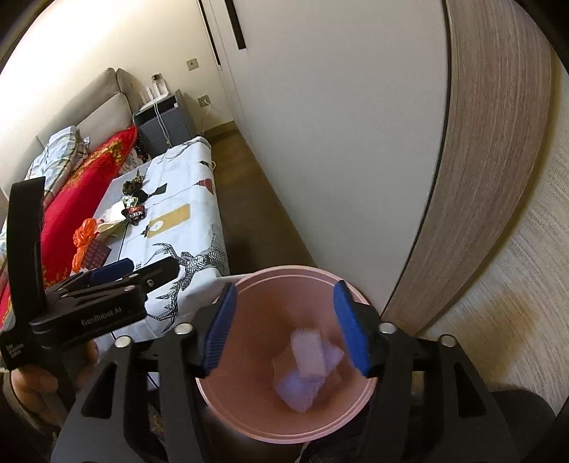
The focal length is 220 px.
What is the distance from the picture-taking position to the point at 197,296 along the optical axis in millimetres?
290

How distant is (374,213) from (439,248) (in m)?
0.085

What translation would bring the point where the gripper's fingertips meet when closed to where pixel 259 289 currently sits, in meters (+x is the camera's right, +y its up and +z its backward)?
(-0.040, -0.051, -0.208)

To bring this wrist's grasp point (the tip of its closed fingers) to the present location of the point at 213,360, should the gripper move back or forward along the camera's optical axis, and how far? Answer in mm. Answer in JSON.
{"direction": "back", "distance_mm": 63}

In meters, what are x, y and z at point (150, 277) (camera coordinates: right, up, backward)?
(-0.098, -0.032, -0.137)

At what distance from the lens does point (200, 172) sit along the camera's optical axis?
1.742ft

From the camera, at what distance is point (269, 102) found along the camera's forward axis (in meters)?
0.380

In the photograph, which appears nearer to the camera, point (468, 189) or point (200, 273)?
point (468, 189)

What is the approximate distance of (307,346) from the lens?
37.7 cm

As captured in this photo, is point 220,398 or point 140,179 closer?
point 220,398

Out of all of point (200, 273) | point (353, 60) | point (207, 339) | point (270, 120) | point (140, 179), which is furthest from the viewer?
point (140, 179)

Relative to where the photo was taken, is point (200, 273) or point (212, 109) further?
point (212, 109)

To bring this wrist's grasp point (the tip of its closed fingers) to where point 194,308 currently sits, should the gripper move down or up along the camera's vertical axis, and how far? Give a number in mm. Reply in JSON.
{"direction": "down", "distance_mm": 75}

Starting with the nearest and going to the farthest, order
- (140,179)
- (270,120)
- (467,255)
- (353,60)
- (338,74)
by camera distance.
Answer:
(467,255) < (353,60) < (338,74) < (270,120) < (140,179)

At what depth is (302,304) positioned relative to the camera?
374mm

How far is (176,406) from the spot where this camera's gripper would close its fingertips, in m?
0.096

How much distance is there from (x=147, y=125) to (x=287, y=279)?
1.413 metres

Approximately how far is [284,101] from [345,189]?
0.183m

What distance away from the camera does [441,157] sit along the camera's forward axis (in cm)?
9.0

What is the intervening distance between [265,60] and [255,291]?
0.388m

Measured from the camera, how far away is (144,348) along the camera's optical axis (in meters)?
0.060

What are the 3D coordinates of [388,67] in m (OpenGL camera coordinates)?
(0.063, 0.101, -0.092)

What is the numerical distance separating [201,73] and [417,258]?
1837 mm

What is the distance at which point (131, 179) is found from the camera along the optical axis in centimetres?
66.4

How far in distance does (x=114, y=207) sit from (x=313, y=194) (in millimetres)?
527

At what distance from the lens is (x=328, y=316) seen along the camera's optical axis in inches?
14.34

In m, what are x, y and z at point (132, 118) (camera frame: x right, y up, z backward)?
(-1.040, 0.783, -1.068)
